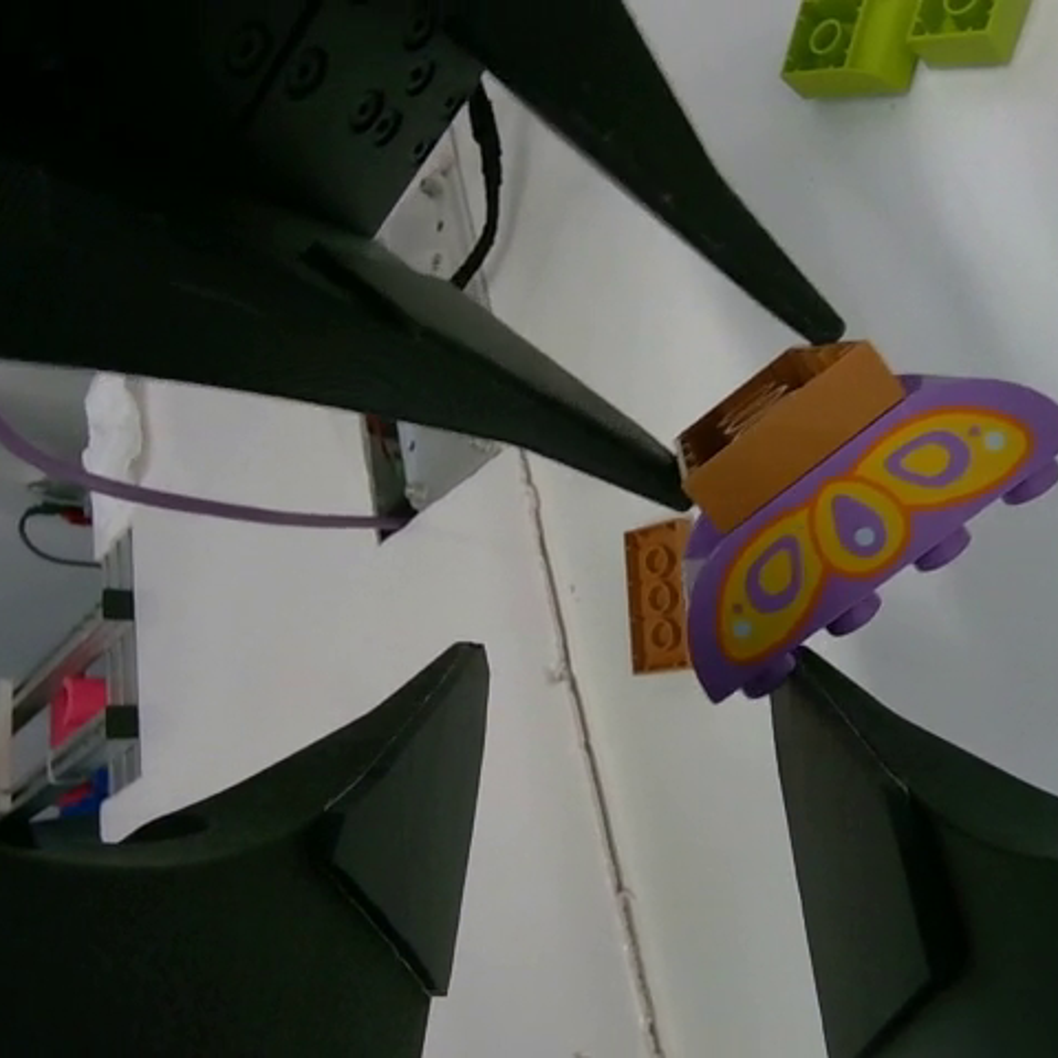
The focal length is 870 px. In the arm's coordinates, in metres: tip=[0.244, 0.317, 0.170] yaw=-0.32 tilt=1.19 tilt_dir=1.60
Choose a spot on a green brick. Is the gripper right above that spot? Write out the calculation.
Green brick: at (851, 49)
Going straight down, the gripper lands at: (993, 689)
Offset right in the image ≈ -0.020 m
Offset up in the image ≈ 0.237 m
Image right, in the arm's axes = (cos(yaw), sin(yaw)) = (cos(-0.32), sin(-0.32)) = (0.949, -0.315)
Image up, in the arm's axes = (-sin(yaw), cos(yaw)) = (0.315, 0.949)
Move = offset right * image right + offset up * image up = -0.020 * (0.949, -0.315) + 0.237 * (0.315, 0.949) = (0.056, 0.231) m
Target = tip + move = (0.244, 0.317) + (0.056, 0.231) = (0.300, 0.548) m
Distance to move = sqrt(0.056^2 + 0.231^2) = 0.238 m
Lined up (within 0.02 m)? 0.238 >= 0.02, so no
